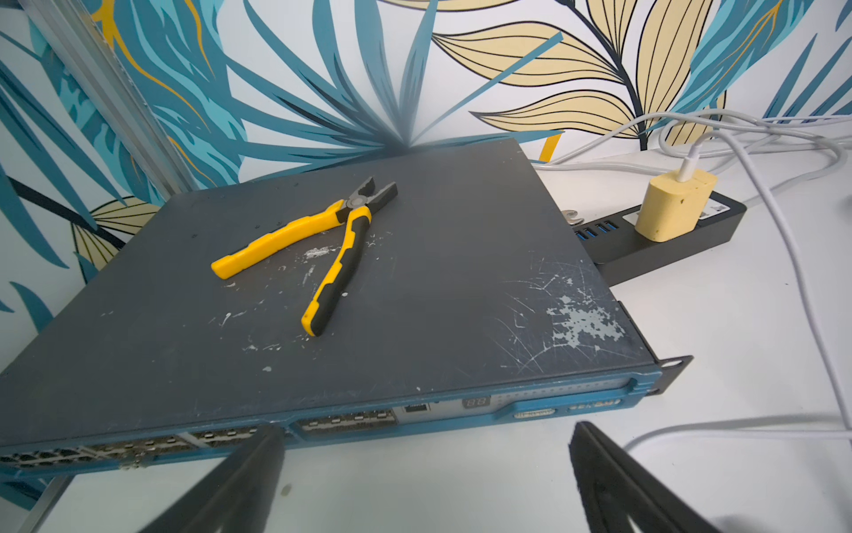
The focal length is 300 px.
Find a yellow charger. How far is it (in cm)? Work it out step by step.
Location: (673, 207)
Edge pixels: (647, 189), (700, 215)
Apparent span = sqrt((700 - 647)^2 + (215 - 189)^2) = 59 px
Real span ≈ 4.7 cm
Distance = focal length * real span / apparent span = 300 * 4.7 / 59 = 23.9 cm
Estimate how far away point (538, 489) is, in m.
0.16
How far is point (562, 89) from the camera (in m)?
0.40
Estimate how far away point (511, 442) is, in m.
0.18
